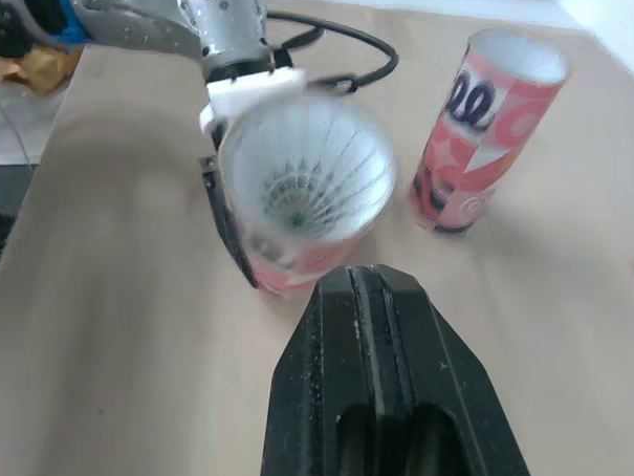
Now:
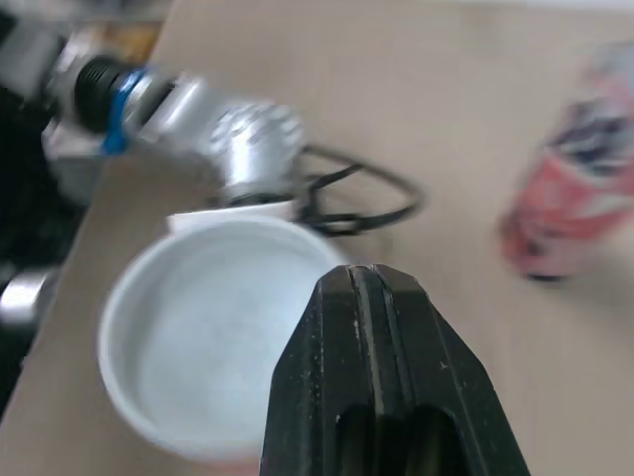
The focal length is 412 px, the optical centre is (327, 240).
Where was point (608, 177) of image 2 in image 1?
[487, 139]
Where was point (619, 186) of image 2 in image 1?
[494, 143]
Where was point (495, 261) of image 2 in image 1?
[406, 219]
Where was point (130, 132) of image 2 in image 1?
moved
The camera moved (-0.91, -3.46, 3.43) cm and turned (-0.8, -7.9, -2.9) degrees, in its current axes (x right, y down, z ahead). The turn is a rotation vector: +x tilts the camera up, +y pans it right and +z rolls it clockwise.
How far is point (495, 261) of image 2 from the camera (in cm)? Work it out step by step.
In image 1: (406, 219)
Lens distortion: small
Without the rotation = (406, 219) rotated by (0.8, 7.9, 2.9) degrees = (468, 218)
Disparity in y = 218 - 261 = -43 px
Pixels from centre = 218 - 240 = -22 px
Depth = (focal length × move down - pixels from centre × move ahead) / disparity = (412 × (-3.46) - (-22) × 3.43) / (-43) = (-1425.52 - (-75.46)) / (-43) = -1350.06 / (-43) = 31.4 cm
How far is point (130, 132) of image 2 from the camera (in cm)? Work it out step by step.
In image 1: it moved, so can't triangulate
Depth ≈ 27.7 cm
